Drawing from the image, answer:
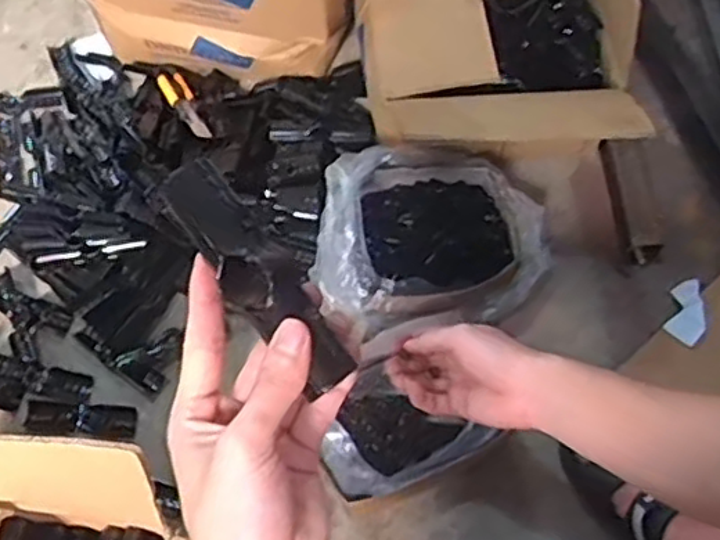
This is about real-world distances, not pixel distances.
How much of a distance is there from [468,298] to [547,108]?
22.1cm

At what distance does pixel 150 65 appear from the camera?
1092mm

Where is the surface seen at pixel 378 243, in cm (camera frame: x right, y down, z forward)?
(2.2, -3.1, 92.8)

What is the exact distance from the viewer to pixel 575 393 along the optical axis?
0.611 metres

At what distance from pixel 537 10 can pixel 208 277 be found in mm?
714

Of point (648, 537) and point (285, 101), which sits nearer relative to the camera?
point (648, 537)

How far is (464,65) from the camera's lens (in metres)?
0.946

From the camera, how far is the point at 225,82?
1.111m

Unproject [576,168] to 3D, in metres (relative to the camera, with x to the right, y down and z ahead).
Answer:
(0.273, -0.128, 1.015)

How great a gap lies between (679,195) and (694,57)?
0.224 meters

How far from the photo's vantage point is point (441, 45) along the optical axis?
3.153 feet

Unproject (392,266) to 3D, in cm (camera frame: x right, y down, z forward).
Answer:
(3.7, -0.4, 91.6)

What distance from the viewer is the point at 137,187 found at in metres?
0.975

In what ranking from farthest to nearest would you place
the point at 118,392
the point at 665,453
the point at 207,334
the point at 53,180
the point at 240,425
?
the point at 53,180
the point at 118,392
the point at 665,453
the point at 207,334
the point at 240,425

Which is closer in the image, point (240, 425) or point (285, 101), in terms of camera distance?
point (240, 425)

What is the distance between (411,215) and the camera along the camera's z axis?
0.950 metres

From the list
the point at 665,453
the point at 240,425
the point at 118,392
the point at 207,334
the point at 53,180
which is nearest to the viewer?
the point at 240,425

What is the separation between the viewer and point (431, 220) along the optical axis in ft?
3.110

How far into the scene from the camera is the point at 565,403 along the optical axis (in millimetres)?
615

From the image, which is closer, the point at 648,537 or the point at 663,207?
the point at 648,537

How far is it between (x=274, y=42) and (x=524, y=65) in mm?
304

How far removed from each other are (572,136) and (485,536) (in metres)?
0.426

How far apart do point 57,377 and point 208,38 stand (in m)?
0.455
